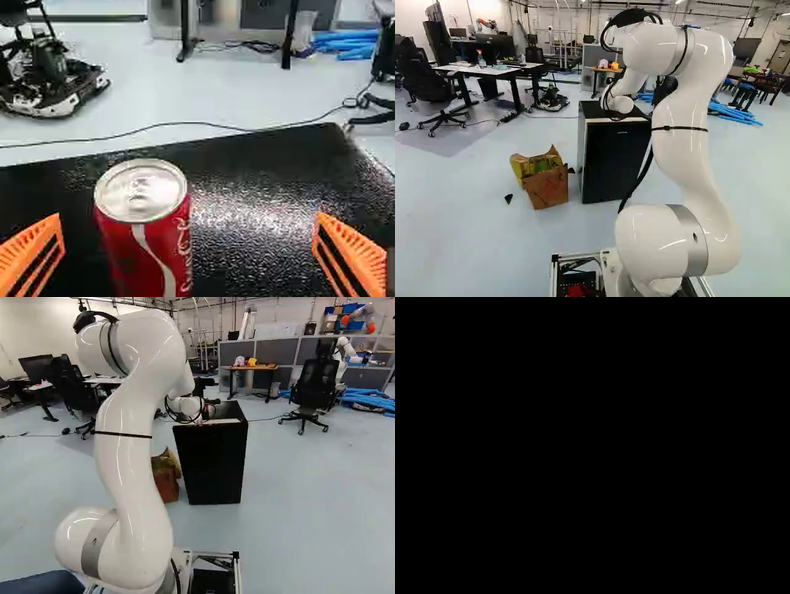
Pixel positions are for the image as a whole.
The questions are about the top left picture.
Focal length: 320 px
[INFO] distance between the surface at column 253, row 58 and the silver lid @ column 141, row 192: 2.8 m.
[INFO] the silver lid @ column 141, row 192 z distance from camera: 0.2 m.
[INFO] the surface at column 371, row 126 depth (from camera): 1.9 m.
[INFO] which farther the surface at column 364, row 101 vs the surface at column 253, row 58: The surface at column 253, row 58.
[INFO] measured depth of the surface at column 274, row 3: 2.8 m.
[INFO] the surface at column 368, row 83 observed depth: 2.4 m.
